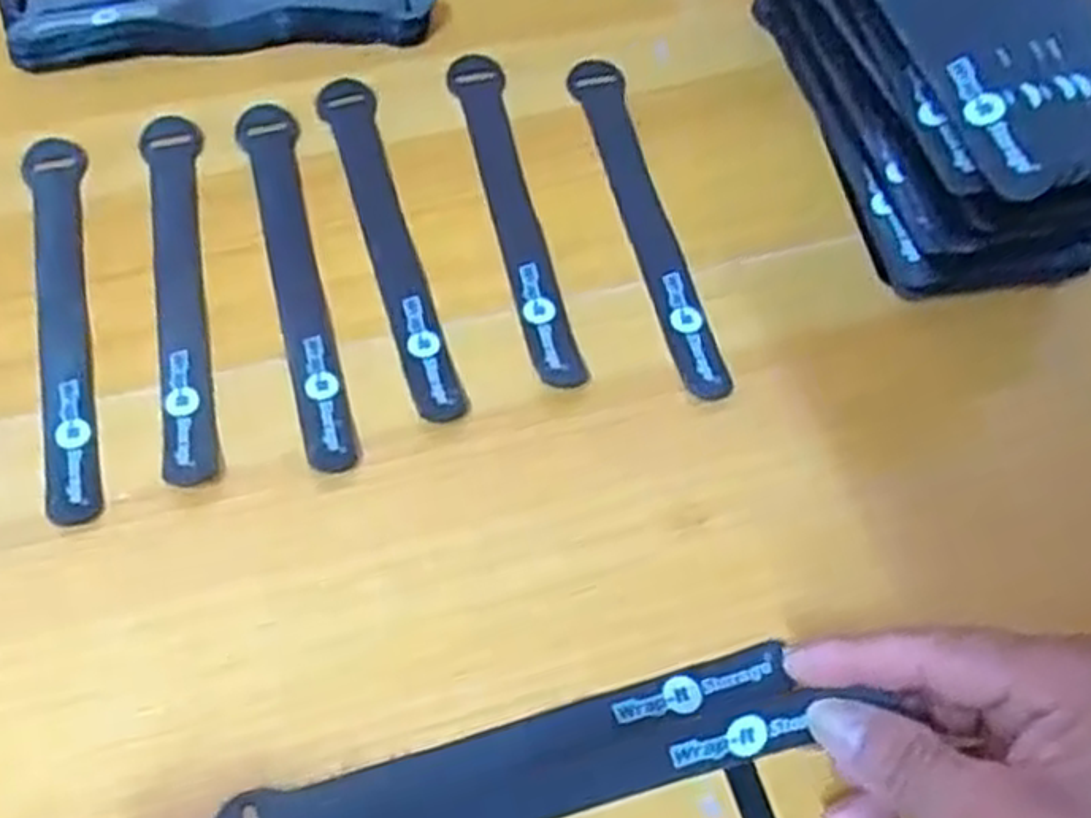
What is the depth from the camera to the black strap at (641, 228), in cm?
46.9
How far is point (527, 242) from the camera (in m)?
0.468
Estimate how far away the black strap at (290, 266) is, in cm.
44.8
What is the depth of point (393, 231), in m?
0.457
